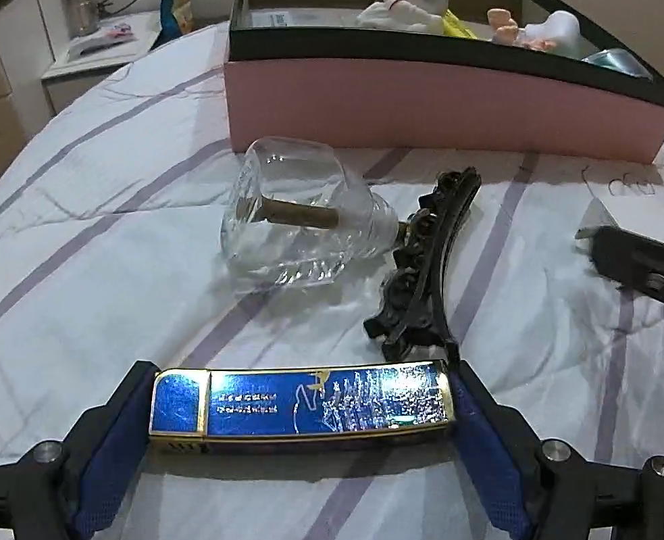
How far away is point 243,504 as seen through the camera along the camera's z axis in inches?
3.63

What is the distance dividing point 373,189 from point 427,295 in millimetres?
63

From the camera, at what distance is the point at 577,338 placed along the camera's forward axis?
0.13 m

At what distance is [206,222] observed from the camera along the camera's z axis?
15.0cm

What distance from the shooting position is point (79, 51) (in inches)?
32.86

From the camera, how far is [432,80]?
0.540ft

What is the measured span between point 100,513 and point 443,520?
0.273 feet

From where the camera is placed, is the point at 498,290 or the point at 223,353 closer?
the point at 223,353

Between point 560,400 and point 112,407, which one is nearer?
point 112,407

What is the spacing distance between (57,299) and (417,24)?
0.22m

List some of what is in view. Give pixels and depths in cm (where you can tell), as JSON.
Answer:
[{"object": "clear glass bottle", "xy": [302, 221]}, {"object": "black hair clip", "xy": [426, 262], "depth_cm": 13.0}]

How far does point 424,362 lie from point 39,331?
0.12 metres

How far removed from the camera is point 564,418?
0.370ft

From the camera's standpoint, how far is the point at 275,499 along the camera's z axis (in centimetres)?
9.4

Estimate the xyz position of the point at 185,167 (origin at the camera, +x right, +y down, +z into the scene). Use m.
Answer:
(-0.063, -0.044, 0.168)

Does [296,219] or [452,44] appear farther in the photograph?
[452,44]

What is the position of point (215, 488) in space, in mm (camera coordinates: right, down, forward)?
(-29, 57, 94)

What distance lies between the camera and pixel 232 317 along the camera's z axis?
0.13 m
